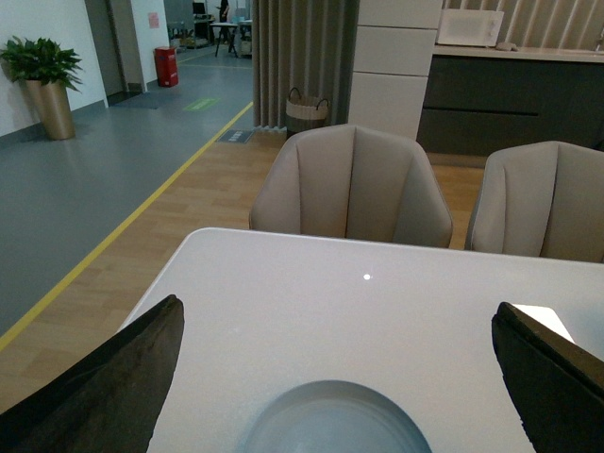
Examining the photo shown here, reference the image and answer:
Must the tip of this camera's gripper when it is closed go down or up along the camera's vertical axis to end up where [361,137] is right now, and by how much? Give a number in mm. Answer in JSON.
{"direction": "up", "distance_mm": 248}

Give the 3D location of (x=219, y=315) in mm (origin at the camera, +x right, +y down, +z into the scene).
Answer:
(-133, 137, 613)

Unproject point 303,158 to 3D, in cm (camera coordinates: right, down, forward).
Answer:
(0.5, -17.5, 90.2)

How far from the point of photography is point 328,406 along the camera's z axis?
1.504 ft

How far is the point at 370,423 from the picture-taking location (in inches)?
17.32

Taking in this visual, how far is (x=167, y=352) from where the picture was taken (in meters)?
0.089

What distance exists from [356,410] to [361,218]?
568 millimetres

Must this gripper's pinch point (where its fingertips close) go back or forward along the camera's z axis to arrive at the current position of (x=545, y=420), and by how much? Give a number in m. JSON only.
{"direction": "back", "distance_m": 0.022}

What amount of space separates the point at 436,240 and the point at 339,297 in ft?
1.064

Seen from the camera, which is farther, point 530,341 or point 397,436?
point 397,436

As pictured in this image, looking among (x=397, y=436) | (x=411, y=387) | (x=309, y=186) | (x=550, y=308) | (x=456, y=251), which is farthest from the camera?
(x=309, y=186)

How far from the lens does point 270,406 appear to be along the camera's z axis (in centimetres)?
44.6

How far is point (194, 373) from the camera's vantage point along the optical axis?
1.675ft

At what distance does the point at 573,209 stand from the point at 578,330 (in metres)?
0.407

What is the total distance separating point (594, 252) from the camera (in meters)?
0.883

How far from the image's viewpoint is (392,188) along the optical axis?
0.910 metres

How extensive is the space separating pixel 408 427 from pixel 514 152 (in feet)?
2.357

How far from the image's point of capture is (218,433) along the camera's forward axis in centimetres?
43.4

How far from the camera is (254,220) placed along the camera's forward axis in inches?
35.43

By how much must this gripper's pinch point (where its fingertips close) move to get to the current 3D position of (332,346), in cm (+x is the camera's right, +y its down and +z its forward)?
(3.7, 14.9, 45.4)

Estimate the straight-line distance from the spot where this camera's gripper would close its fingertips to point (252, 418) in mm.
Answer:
411

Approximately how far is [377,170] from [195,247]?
18.10 inches

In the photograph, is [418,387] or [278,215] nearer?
[418,387]

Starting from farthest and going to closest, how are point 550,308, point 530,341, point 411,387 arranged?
point 550,308
point 411,387
point 530,341

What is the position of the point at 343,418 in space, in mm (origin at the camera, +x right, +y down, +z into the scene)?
(50, 222, 445)

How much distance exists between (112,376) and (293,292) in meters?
0.607

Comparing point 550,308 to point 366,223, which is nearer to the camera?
point 550,308
